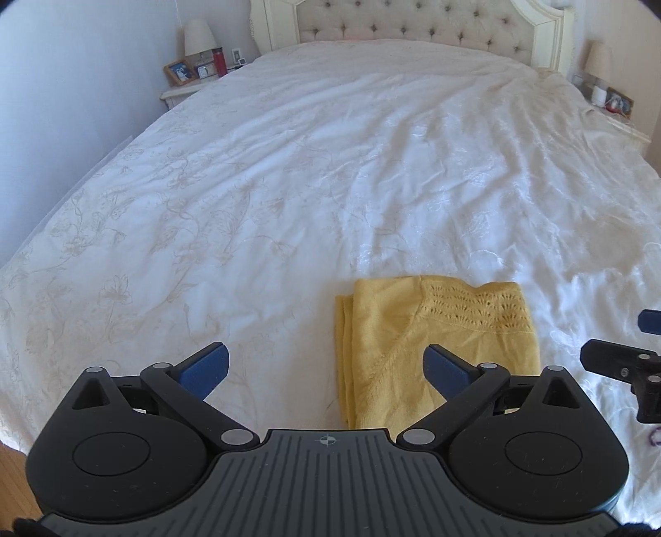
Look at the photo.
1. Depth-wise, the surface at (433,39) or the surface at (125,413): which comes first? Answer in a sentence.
The surface at (125,413) is closer.
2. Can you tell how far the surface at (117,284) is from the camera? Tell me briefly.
Looks like 383mm.
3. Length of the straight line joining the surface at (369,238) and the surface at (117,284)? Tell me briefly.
About 375mm.
